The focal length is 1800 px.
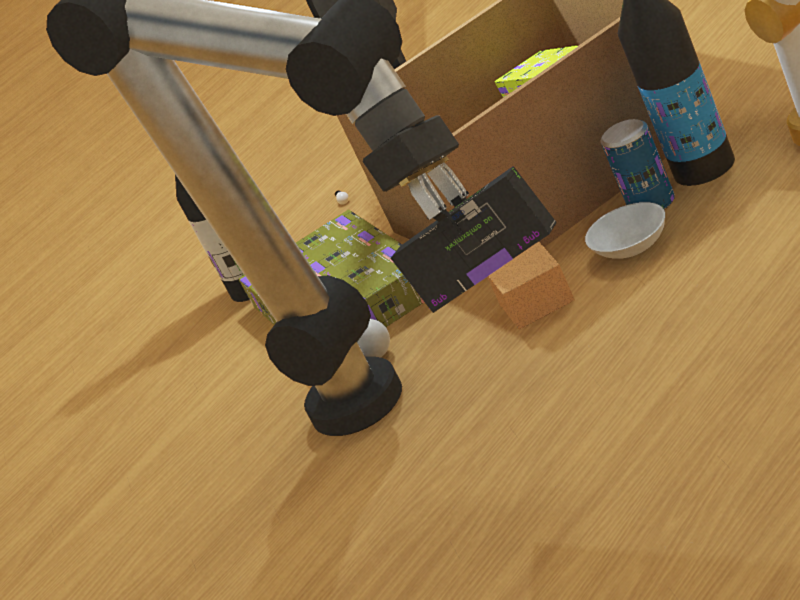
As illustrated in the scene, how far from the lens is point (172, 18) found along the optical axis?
2.060m

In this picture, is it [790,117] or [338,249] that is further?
[338,249]

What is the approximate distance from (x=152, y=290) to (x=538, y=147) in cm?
77.0

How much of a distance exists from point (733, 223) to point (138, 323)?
38.74 inches

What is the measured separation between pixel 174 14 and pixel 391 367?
55.3 cm

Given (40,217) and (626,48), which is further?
(40,217)

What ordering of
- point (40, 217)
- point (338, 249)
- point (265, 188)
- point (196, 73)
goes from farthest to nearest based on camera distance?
point (196, 73) > point (40, 217) > point (265, 188) > point (338, 249)

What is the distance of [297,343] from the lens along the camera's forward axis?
2.242 m

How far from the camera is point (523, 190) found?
2.027 metres

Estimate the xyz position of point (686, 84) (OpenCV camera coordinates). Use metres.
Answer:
(0.381, -0.286, 2.388)

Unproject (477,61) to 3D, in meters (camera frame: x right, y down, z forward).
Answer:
(0.117, -0.360, 2.710)

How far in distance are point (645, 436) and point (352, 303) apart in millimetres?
441

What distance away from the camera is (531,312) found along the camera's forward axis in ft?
7.665

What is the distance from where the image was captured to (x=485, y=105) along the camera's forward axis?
2736mm

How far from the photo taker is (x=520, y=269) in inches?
92.47

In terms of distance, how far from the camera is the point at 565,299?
7.683 feet

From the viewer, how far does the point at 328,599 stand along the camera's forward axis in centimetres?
203.3
